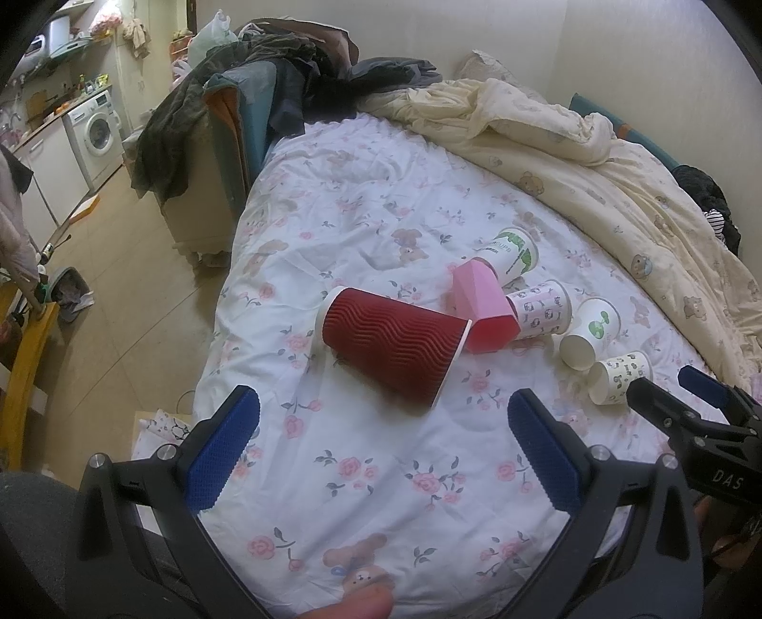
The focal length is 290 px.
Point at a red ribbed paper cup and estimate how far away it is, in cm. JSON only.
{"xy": [400, 344], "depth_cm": 23.3}
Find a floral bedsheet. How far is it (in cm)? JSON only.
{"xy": [350, 488], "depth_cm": 20.1}
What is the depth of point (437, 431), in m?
0.253
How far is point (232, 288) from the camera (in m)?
0.322
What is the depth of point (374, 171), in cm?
52.8
